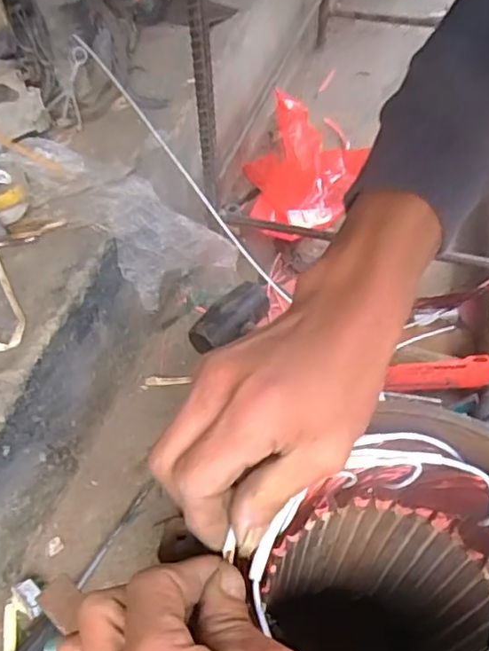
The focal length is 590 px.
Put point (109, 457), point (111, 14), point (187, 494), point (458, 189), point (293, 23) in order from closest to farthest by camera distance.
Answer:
1. point (187, 494)
2. point (458, 189)
3. point (109, 457)
4. point (111, 14)
5. point (293, 23)

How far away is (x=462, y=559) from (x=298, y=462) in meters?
0.163

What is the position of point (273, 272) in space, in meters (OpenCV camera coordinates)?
(0.040, -0.067, 0.836)

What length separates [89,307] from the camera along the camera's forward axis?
598mm

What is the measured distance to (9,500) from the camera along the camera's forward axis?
0.511 m

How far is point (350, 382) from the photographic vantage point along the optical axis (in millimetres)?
266

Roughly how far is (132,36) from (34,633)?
30.55 inches

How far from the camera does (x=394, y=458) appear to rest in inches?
12.69

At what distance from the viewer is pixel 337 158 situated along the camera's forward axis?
3.301 ft

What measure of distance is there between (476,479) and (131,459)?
0.427 m

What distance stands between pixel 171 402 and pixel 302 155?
0.459 metres

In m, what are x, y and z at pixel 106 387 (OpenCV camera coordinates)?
(-0.155, 0.073, 0.657)

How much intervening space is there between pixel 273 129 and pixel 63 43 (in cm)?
40.6

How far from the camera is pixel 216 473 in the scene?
9.67 inches

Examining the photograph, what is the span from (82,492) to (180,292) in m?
0.305

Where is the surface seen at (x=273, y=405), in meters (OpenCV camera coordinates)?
(0.012, 0.035, 0.243)

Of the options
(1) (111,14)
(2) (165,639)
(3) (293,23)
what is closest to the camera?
(2) (165,639)

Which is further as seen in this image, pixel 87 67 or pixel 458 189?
pixel 87 67

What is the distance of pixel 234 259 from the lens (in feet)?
2.418

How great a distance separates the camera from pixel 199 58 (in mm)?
661

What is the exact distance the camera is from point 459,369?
2.198 feet

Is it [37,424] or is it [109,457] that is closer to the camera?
[37,424]

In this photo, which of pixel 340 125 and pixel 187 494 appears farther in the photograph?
pixel 340 125
